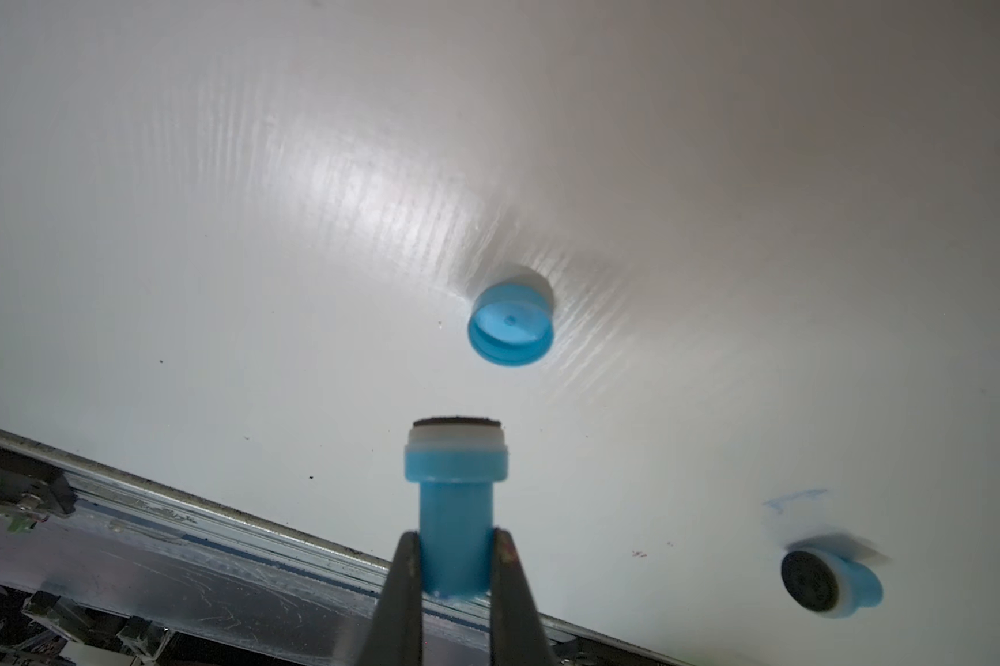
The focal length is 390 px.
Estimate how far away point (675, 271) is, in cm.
10.5
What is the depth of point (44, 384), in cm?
17.7
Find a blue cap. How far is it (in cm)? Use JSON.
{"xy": [510, 320], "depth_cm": 11.4}
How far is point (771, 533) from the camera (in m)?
0.188
